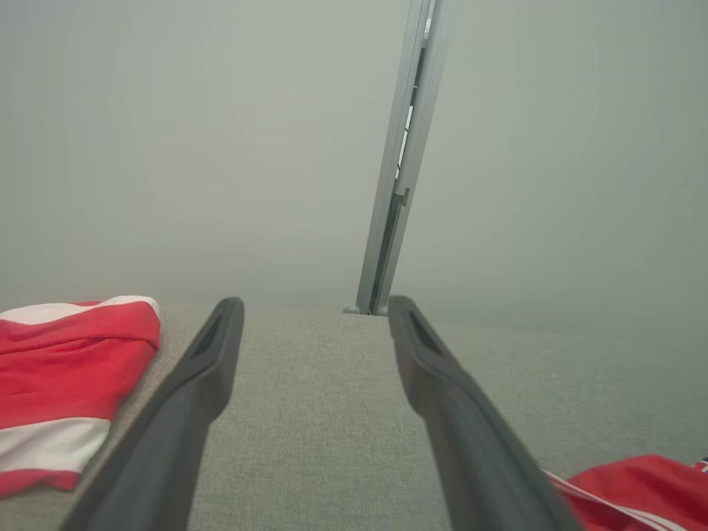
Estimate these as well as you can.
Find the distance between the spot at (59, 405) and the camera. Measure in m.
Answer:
0.211 m
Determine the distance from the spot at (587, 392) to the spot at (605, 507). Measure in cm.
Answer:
19.1 cm
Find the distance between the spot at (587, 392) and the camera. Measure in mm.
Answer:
381 mm
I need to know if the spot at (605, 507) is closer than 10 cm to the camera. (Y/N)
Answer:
N
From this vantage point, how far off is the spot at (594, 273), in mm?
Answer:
806 mm
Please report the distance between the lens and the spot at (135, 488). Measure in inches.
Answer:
1.9 in
